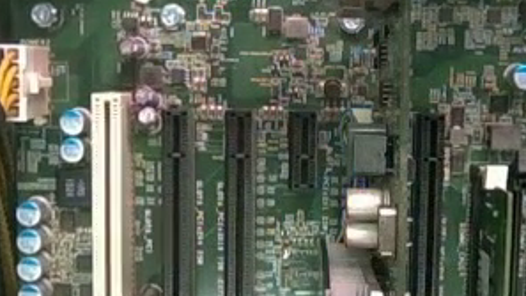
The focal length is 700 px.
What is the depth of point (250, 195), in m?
0.23
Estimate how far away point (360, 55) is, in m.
0.23
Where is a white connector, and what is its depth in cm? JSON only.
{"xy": [30, 87], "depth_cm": 21.0}
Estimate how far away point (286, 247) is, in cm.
23.3
